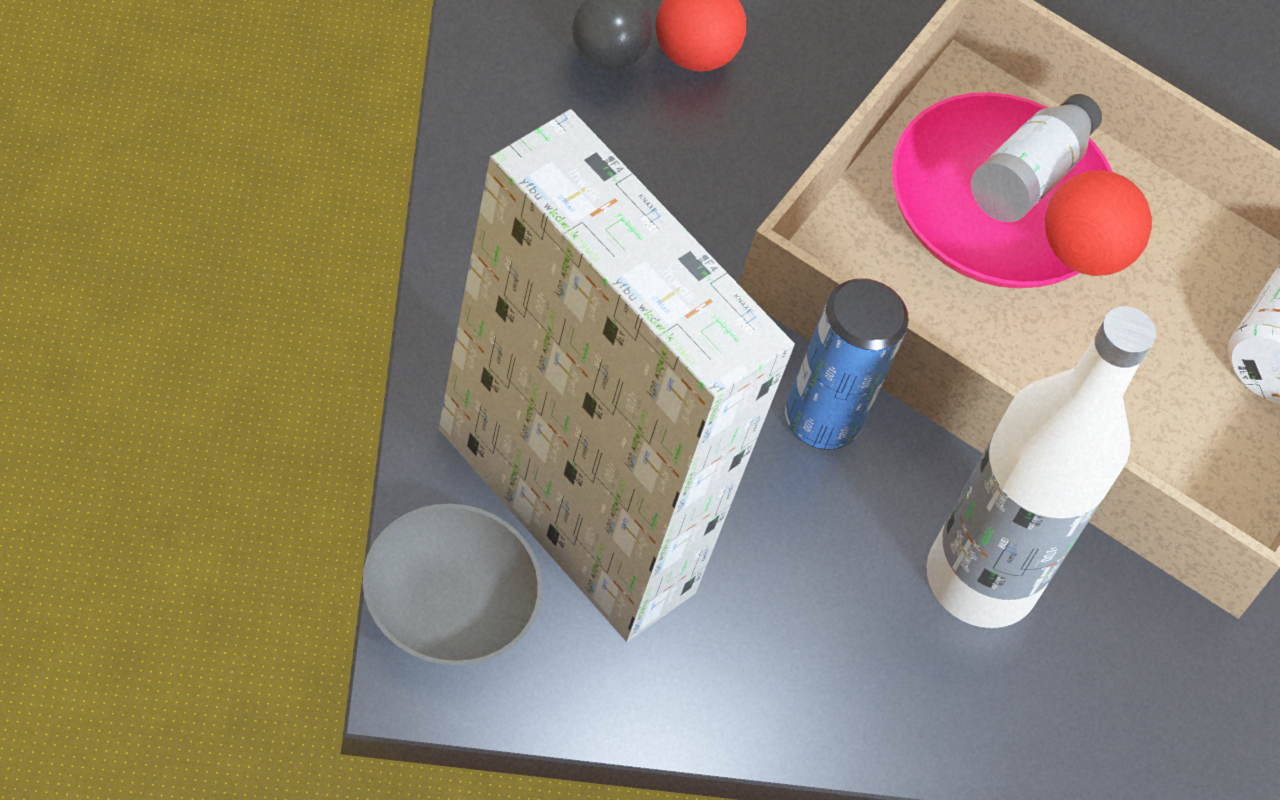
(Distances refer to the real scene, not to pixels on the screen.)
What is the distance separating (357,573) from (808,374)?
3.569ft

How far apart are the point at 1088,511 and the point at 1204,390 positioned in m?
0.279

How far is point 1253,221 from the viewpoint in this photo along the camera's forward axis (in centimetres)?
189.1

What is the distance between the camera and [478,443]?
166.2 cm

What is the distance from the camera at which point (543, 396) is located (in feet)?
5.090

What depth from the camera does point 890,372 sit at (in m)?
1.754

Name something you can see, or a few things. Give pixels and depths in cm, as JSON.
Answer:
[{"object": "bottle", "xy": [1039, 480], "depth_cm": 153.6}, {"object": "bowl", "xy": [452, 584], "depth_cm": 164.0}]

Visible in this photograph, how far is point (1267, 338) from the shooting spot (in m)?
1.763

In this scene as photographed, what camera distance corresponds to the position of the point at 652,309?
1.410 m

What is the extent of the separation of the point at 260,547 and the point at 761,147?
1000 mm

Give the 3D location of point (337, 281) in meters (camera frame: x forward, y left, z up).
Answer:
(2.857, 0.330, 0.129)

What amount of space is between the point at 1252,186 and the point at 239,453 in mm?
1231

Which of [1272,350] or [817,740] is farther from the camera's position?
[1272,350]

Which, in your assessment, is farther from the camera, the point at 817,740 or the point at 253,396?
the point at 253,396

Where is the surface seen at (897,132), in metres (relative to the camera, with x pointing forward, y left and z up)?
(1.884, -0.185, 0.192)

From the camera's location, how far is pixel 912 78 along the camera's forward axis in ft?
6.162

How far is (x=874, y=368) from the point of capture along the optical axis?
1.651m
